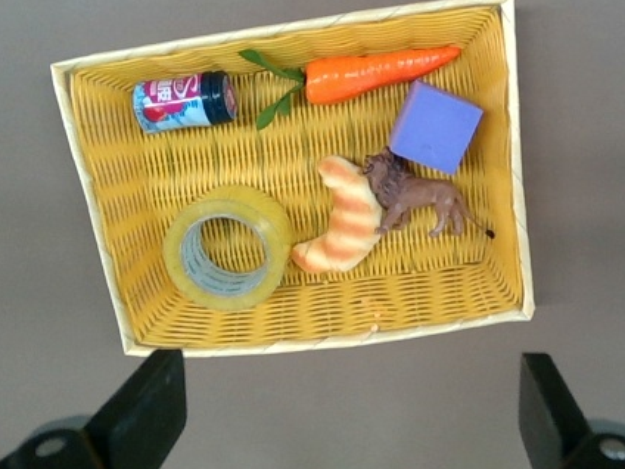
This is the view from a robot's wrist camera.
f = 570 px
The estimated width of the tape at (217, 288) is 4 inches.
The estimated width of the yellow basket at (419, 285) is 15 inches.
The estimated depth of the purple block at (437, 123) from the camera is 19 inches.
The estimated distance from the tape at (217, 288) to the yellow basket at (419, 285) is 8 inches.
